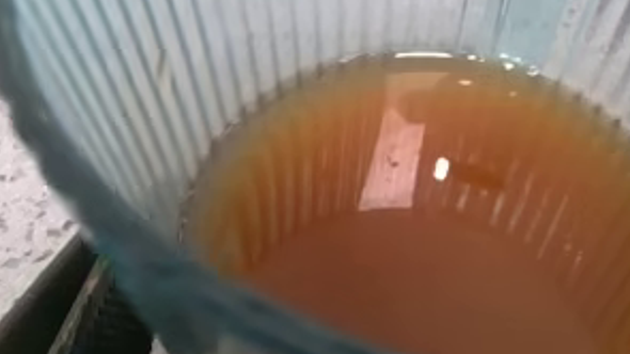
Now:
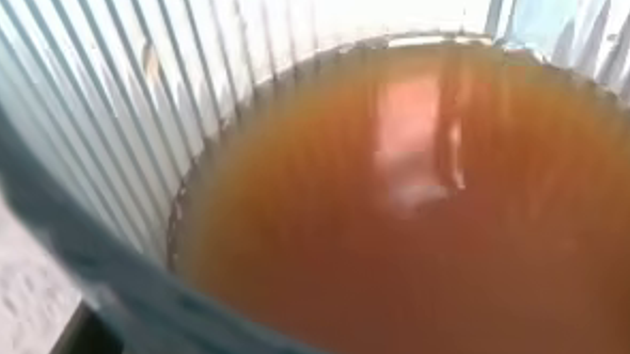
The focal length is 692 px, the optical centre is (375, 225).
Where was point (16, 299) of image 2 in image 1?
out of view
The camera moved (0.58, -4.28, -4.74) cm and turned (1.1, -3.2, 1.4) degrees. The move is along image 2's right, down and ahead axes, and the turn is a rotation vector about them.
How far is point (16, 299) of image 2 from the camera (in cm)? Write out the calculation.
In image 1: out of view, so can't triangulate
Depth by eye: about 23.1 cm
